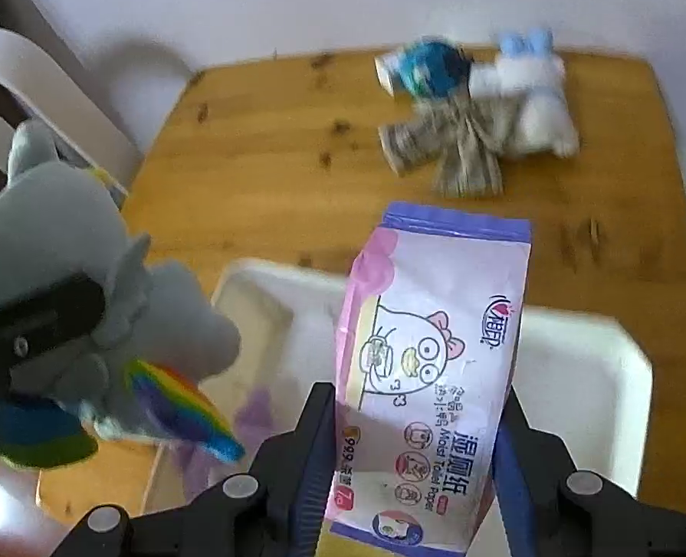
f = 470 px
3D distance between the spot at (357, 92) and the spot at (566, 333) (mm) = 373
the spot at (533, 11) z-depth (mm) = 467
line length the spot at (162, 468) to the spot at (294, 384) (mm) = 132
